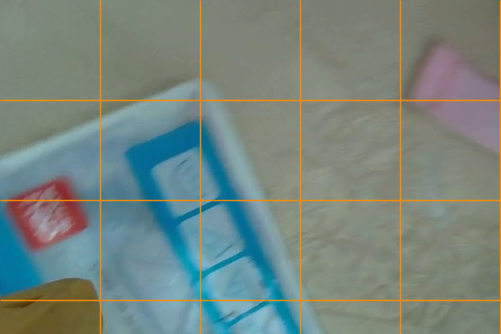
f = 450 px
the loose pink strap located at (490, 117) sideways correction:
7.2 cm to the right
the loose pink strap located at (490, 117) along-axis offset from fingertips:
10.0 cm
